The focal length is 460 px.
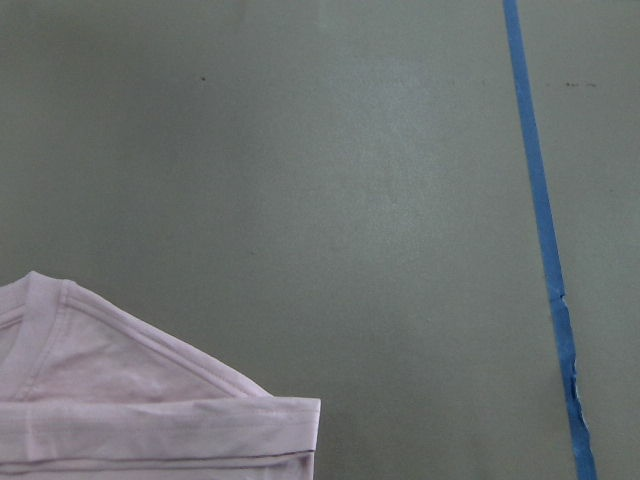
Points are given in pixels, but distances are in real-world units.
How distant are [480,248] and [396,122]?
98mm

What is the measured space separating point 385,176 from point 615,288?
150 millimetres

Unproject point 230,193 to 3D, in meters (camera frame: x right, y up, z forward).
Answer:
(-0.055, 0.027, 0.282)

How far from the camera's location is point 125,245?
26.8 cm

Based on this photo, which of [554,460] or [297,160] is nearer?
[554,460]

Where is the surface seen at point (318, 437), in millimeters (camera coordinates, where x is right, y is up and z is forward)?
(-1, -102, 237)

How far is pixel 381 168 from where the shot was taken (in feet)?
0.957

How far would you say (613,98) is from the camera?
31.6cm

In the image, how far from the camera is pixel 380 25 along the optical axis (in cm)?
33.1

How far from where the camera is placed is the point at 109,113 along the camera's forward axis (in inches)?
11.75

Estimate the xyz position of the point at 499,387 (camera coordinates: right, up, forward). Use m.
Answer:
(0.096, -0.080, 0.249)

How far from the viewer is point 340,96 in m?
0.309

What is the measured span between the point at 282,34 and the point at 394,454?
27.7 cm

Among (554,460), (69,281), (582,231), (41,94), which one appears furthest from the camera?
(41,94)

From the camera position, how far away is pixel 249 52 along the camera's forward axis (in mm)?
319

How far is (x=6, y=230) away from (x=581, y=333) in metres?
0.336

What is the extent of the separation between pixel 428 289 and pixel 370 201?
0.063 m

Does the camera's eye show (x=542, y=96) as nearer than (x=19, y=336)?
No

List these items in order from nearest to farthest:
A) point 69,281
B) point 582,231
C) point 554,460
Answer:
point 554,460, point 69,281, point 582,231

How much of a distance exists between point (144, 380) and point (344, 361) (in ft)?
0.347

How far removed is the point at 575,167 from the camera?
0.296m

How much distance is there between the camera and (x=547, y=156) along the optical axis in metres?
0.298
